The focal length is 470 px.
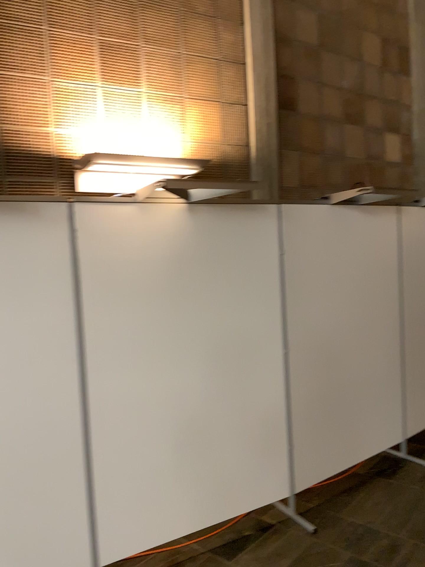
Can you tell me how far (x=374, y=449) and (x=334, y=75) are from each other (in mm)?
2821

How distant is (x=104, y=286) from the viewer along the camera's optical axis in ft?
7.61

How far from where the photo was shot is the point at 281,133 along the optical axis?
10.5ft

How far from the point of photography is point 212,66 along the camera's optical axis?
289cm

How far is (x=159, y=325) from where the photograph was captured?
8.13 ft

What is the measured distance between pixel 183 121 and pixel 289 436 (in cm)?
203

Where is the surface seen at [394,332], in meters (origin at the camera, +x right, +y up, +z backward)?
(1.40, -0.42, -3.61)

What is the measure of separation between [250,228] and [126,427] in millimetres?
1293

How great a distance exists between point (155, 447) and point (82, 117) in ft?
5.86

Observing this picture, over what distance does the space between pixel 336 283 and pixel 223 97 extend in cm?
142

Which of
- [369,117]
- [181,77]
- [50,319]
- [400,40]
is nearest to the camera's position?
[50,319]

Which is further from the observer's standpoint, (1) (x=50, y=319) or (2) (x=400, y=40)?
(2) (x=400, y=40)

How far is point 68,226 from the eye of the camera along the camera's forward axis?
2.22 m

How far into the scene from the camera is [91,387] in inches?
90.4

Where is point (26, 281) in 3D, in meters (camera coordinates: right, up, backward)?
(-0.84, -0.02, -2.14)

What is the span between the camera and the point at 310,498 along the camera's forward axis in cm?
306

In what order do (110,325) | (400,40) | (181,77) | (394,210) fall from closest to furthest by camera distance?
(110,325) → (181,77) → (394,210) → (400,40)

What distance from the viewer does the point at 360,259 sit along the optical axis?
334 centimetres

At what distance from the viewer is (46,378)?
2189 millimetres

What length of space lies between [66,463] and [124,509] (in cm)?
42

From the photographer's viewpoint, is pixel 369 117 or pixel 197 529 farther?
pixel 369 117

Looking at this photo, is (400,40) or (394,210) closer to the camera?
(394,210)

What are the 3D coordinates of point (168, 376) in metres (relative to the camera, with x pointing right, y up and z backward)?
(-0.23, -0.53, -2.51)
